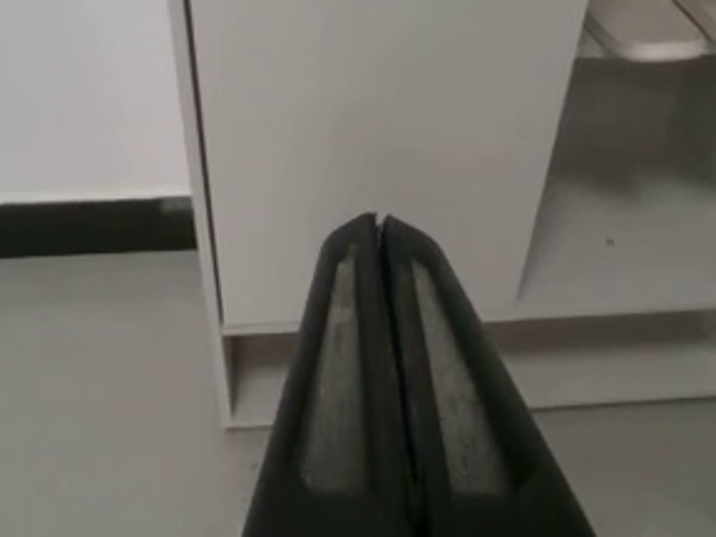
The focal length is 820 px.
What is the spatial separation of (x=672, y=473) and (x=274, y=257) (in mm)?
415

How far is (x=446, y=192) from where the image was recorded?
1.886 ft

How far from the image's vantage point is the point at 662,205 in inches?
30.90

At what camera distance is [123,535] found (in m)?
0.661

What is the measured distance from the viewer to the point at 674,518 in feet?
2.322

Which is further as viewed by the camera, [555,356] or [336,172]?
[555,356]

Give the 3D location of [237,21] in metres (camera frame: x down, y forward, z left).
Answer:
(-0.140, 0.461, 0.069)

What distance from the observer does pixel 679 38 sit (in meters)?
0.570

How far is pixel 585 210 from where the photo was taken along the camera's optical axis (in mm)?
778

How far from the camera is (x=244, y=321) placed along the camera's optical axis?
621mm

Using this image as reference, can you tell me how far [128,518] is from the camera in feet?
2.205

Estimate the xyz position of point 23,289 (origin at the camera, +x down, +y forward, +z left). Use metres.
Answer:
(0.022, 0.842, 0.354)

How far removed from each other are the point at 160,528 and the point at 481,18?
1.538 ft

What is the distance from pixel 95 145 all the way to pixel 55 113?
5.0cm

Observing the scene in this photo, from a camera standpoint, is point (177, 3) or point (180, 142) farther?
point (180, 142)

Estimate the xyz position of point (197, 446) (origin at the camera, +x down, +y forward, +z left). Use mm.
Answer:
(159, 725, 146)

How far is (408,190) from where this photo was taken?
568mm

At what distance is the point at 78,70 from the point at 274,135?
1.101 feet

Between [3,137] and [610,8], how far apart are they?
0.570m

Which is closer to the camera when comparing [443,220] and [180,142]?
[443,220]

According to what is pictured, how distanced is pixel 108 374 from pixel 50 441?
0.084 m
